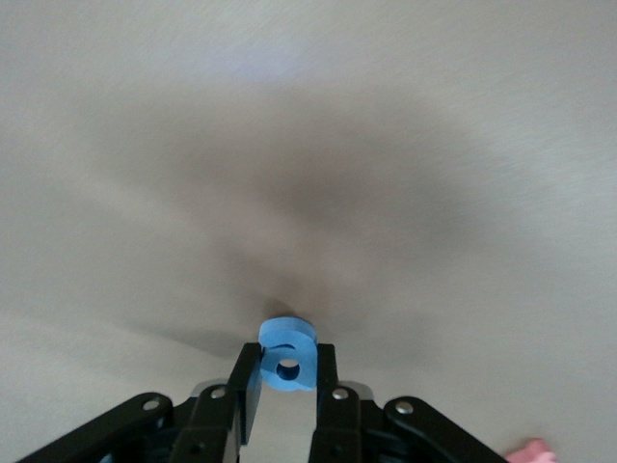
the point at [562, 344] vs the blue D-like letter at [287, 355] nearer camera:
blue D-like letter at [287, 355]
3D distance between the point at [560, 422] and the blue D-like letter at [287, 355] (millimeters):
159
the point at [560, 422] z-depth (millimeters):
198
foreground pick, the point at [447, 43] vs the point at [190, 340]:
point at [447, 43]
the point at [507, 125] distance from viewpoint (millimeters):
136
